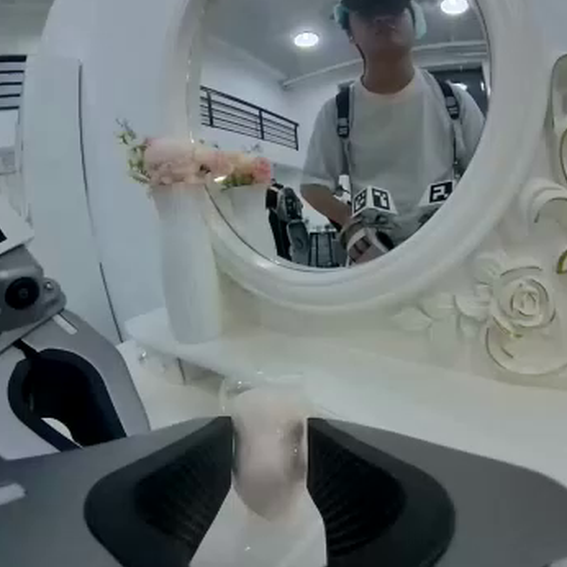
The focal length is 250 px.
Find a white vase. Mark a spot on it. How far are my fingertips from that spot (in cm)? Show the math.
Where the fingertips would meet: at (254, 409), depth ≈ 10.7 cm
White vase: at (189, 276), depth ≈ 35.6 cm
Ahead = object depth - fingertip depth = 35.6 - 10.7 = 24.9 cm
Right of the fingertips ≈ -11.4 cm
Down from the fingertips ≈ -8.0 cm
Total distance = sqrt(ahead^2 + right^2 + down^2) = sqrt(24.9^2 + (-11.4)^2 + (-8.0)^2) = 28.5 cm
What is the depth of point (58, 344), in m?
0.108
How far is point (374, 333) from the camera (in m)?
0.289
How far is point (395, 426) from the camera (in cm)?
18.9
